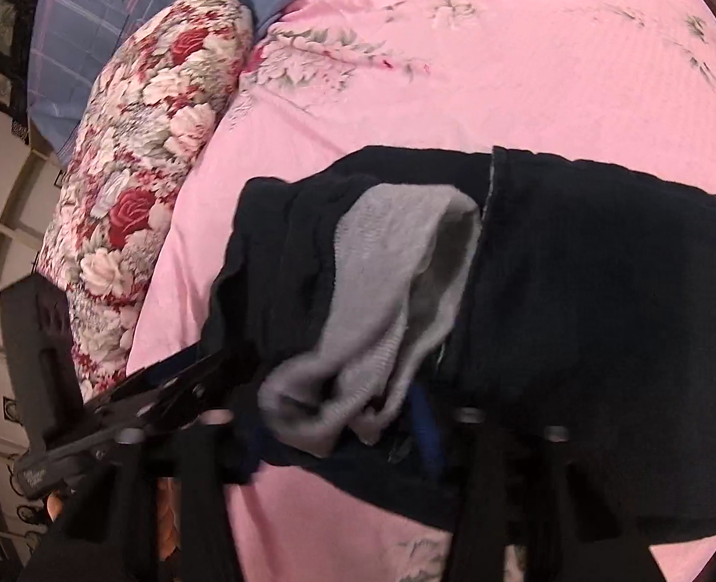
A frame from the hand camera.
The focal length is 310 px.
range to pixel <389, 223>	96 millimetres
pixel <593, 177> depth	87 millimetres
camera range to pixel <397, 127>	193 millimetres
